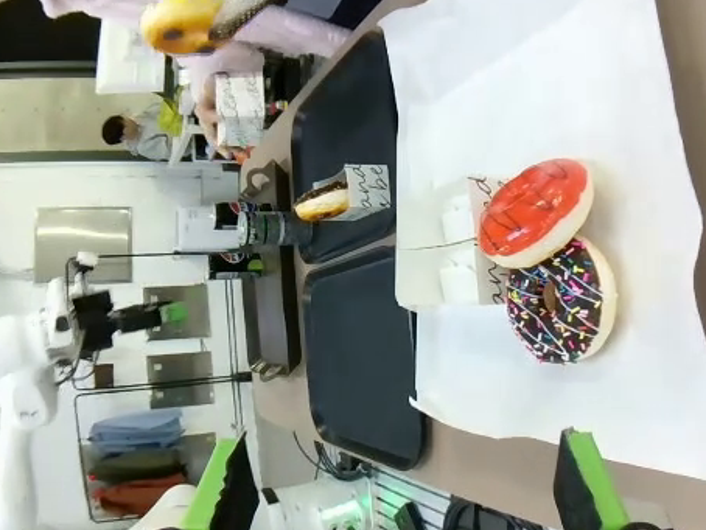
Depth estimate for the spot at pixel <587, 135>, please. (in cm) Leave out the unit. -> 37.3
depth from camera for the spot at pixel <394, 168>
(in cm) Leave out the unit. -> 62.2
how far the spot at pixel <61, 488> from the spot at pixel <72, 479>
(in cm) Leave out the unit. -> 10.9
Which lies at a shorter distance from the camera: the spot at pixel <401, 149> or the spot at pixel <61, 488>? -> spot at pixel <401, 149>
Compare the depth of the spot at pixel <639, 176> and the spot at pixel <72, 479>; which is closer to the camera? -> spot at pixel <639, 176>
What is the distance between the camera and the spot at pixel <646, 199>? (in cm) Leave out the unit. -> 32.9
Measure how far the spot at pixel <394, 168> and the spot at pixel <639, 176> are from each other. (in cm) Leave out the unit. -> 32.5
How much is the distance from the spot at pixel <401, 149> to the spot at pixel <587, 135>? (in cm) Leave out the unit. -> 21.3
